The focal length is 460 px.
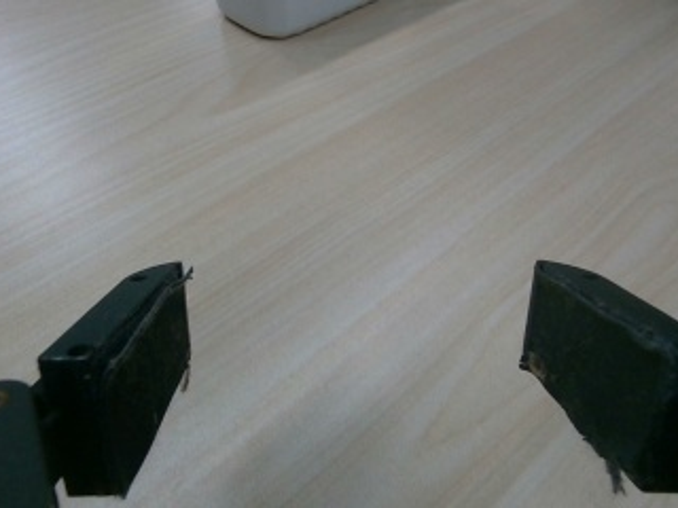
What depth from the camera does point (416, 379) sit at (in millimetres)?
146

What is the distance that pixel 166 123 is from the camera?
8.77 inches

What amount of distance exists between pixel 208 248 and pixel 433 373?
94 millimetres

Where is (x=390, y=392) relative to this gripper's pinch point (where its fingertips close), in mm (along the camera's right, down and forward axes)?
(11, 36, 30)

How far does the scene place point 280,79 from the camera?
0.819 feet

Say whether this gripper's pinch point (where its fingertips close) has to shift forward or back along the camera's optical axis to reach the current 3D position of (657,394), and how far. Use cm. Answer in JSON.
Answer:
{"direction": "back", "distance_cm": 4.7}

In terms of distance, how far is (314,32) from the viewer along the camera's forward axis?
283 millimetres

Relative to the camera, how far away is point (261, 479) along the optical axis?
12.7cm

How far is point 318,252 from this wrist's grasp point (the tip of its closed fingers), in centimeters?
6.5

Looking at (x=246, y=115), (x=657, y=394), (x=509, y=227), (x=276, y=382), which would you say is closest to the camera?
(x=657, y=394)

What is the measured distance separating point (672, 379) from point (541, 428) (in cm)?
8.2

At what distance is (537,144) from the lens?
0.729 ft

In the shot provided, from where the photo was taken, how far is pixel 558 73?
10.35 inches

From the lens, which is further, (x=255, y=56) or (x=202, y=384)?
(x=255, y=56)

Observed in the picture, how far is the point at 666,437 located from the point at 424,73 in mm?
231

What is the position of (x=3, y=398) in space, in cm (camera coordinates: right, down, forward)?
(-4.6, 2.0, 6.1)

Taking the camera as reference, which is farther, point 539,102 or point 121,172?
point 539,102

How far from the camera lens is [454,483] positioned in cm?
12.8

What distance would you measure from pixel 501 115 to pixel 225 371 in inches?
7.24

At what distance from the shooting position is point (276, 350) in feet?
0.495

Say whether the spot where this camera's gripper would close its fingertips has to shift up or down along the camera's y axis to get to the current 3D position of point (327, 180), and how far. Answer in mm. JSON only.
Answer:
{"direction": "up", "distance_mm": 40}

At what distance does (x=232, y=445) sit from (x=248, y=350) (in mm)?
30

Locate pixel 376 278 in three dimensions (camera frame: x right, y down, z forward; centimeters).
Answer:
(1.3, 0.9, 17.0)

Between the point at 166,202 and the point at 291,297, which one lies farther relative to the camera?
the point at 166,202

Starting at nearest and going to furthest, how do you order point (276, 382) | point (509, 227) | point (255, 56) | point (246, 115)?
point (276, 382), point (509, 227), point (246, 115), point (255, 56)

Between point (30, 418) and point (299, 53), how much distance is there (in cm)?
25.2

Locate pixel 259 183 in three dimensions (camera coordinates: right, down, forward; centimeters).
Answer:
(-3.5, -3.1, 19.9)
